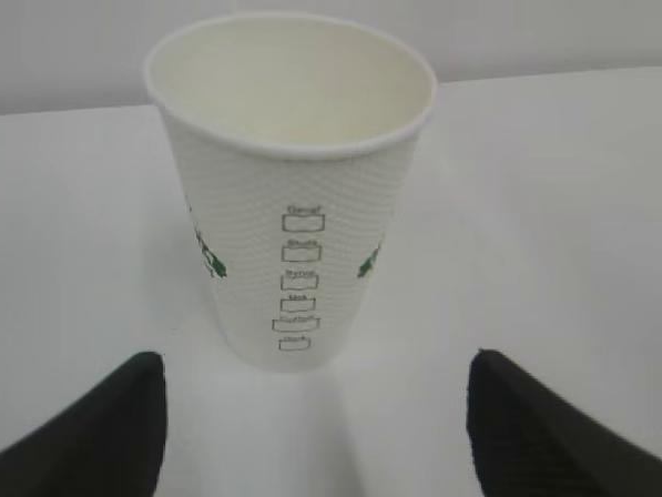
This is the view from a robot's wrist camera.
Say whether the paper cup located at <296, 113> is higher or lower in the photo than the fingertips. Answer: Higher.
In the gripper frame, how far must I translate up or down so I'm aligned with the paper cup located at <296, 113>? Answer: 45 mm up.
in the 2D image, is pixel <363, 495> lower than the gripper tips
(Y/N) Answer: Y.
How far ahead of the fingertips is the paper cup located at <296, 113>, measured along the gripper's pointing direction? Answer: 120 mm forward.
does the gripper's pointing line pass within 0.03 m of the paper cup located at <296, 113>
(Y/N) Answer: N
